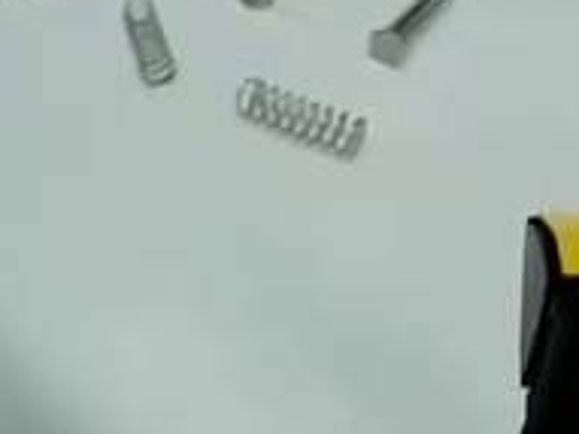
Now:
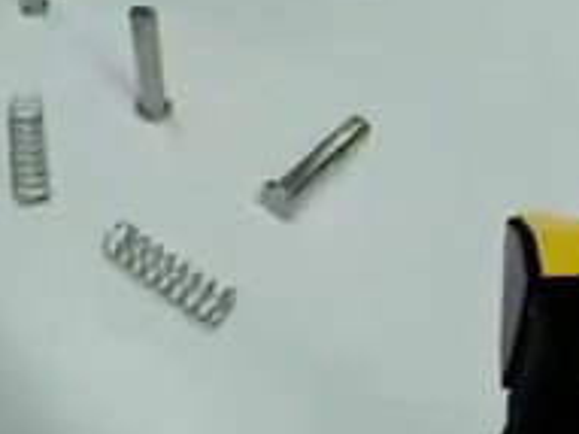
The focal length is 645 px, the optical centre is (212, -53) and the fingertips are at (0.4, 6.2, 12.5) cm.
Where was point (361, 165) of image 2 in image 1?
[456, 17]
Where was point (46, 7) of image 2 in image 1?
out of view
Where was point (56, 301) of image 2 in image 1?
[198, 158]
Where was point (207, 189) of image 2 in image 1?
[319, 52]
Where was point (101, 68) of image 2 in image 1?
out of view
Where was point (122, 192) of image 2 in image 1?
[242, 64]
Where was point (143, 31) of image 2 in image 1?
out of view
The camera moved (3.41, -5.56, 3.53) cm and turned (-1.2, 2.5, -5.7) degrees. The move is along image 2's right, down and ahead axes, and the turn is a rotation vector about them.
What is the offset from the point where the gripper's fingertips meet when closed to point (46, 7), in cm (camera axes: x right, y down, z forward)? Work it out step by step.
Match in image 1: out of view, so can't triangulate
Estimated depth ≈ 36.2 cm
Right of the camera ≈ -9.6 cm
Down from the camera ≈ 3.5 cm
Offset = (right, down, depth) - fingertips = (-9.6, 3.5, 36.2) - (0.4, 6.2, 12.5) = (-10.0, -2.7, 23.7) cm
If I closed now, would that point be between the fingertips? no
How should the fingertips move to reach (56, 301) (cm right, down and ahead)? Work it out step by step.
Match in image 1: (198, 158)
Lens distortion: too large to triangulate
Estimated depth ≈ 20.9 cm
Right of the camera ≈ -5.8 cm
Down from the camera ≈ 13.2 cm
Offset = (right, down, depth) - fingertips = (-5.8, 13.2, 20.9) - (0.4, 6.2, 12.5) = (-6.2, 7.0, 8.4) cm
If I closed now, would that point be between the fingertips? no
